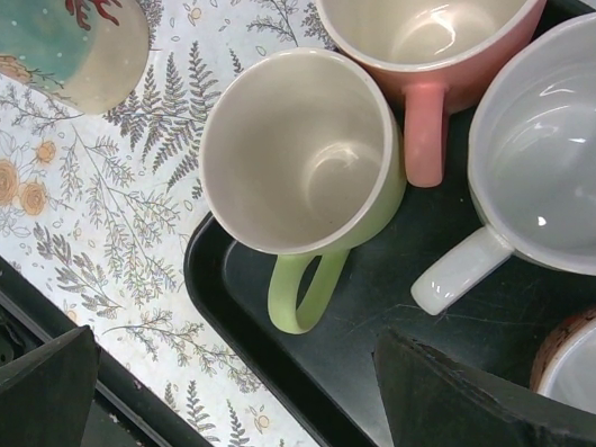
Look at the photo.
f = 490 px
Which of the pink mug at (433, 45) or the teal patterned cup at (69, 45) would come nearer the other if slid rightward in the camera's view? Answer in JSON.

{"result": "the teal patterned cup"}

Sweeping your eyes right to left across the picture, which one do you see second, the teal patterned cup at (69, 45) or the pink mug at (433, 45)? Answer in JSON.

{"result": "the teal patterned cup"}

